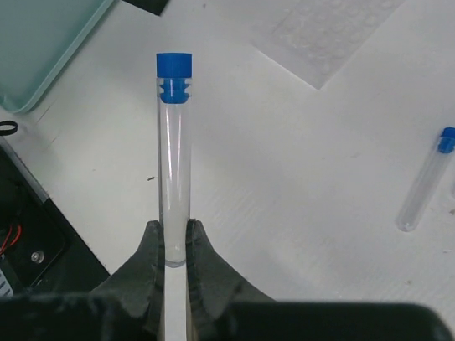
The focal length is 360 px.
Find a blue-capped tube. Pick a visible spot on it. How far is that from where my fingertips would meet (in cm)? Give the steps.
Where the fingertips would meet: at (178, 228), depth ~ 14.9 cm
Blue-capped tube: at (426, 182), depth ~ 27.1 cm
Forward = object depth - fingertip depth = 27.1 - 14.9 = 12.2 cm
Right of the fingertips ~ 18.6 cm
Down from the fingertips ~ -2.0 cm
Total distance = sqrt(forward**2 + right**2 + down**2) = sqrt(12.2**2 + 18.6**2 + (-2.0)**2) = 22.3 cm
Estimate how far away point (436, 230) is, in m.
0.261
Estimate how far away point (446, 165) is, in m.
0.268
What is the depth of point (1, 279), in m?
0.400
